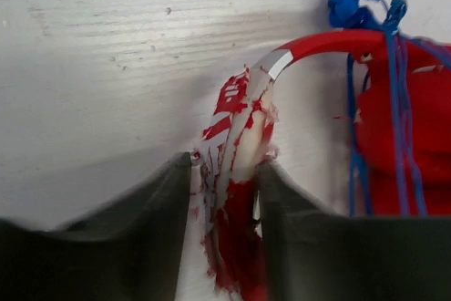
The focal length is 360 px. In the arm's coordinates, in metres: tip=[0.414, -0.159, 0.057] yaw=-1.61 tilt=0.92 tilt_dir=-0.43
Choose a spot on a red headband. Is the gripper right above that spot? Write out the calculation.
Red headband: pixel (316, 44)
Where the gripper would land: (223, 162)
Error right in the picture ≈ 0.037 m
Error up in the picture ≈ 0.049 m
Picture right, in the arm's axes = (cos(yaw), sin(yaw)) = (cos(-1.61), sin(-1.61)) = (-0.039, -0.999)
Picture up, in the arm's axes = (-sin(yaw), cos(yaw)) = (0.999, -0.039)
Move = error right × picture right + error up × picture up = 0.037 × (-0.039, -0.999) + 0.049 × (0.999, -0.039) = (0.048, -0.039) m
Target = tip + move = (0.414, -0.159) + (0.048, -0.039) = (0.462, -0.198) m
Distance to move = √(0.048² + (-0.039)²) = 0.062 m
Lined up (within 0.02 m)? 0.062 ≥ 0.02, so no
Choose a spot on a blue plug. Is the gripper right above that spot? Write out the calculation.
Blue plug: pixel (353, 5)
Where the gripper would land: (223, 162)
Error right in the picture ≈ 0.077 m
Error up in the picture ≈ 0.075 m
Picture right, in the arm's axes = (cos(yaw), sin(yaw)) = (cos(-1.61), sin(-1.61)) = (-0.039, -0.999)
Picture up, in the arm's axes = (-sin(yaw), cos(yaw)) = (0.999, -0.039)
Move = error right × picture right + error up × picture up = 0.077 × (-0.039, -0.999) + 0.075 × (0.999, -0.039) = (0.072, -0.080) m
Target = tip + move = (0.414, -0.159) + (0.072, -0.080) = (0.486, -0.239) m
Distance to move = √(0.072² + (-0.080)²) = 0.108 m
Lined up (within 0.02 m)? 0.108 ≥ 0.02, so no
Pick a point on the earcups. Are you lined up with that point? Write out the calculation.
Earcups: pixel (444, 128)
Where the gripper would land: (223, 162)
Error right in the picture ≈ 0.102 m
Error up in the picture ≈ 0.012 m
Picture right, in the arm's axes = (cos(yaw), sin(yaw)) = (cos(-1.61), sin(-1.61)) = (-0.039, -0.999)
Picture up, in the arm's axes = (-sin(yaw), cos(yaw)) = (0.999, -0.039)
Move = error right × picture right + error up × picture up = 0.102 × (-0.039, -0.999) + 0.012 × (0.999, -0.039) = (0.008, -0.102) m
Target = tip + move = (0.414, -0.159) + (0.008, -0.102) = (0.422, -0.261) m
Distance to move = √(0.008² + (-0.102)²) = 0.102 m
Lined up (within 0.02 m)? 0.102 ≥ 0.02, so no
